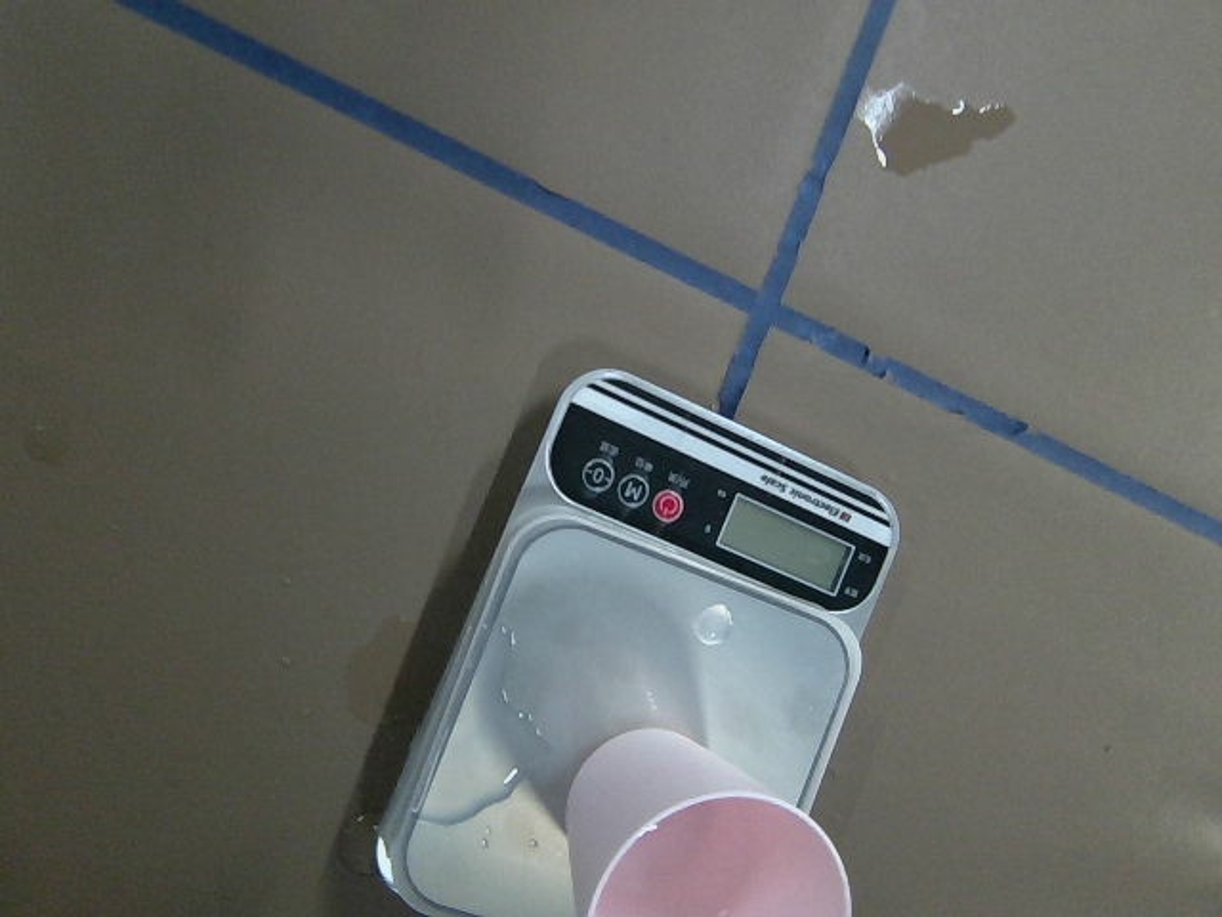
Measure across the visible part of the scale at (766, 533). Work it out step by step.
Real size ≈ 17.2 cm
Edge pixels: (467, 618), (824, 770)
Size in pixels = √((824 − 467)² + (770 − 618)²) = 388 px
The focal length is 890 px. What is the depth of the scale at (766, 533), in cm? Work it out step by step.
Distance = focal length × real size / size in pixels = 890 × 17.2 / 388 = 39.5 cm
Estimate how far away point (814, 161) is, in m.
0.389
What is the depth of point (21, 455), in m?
0.325
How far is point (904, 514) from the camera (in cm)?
41.1
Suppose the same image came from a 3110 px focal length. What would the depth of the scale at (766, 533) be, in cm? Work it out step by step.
Distance = focal length × real size / size in pixels = 3110 × 17.2 / 388 = 137.9 cm
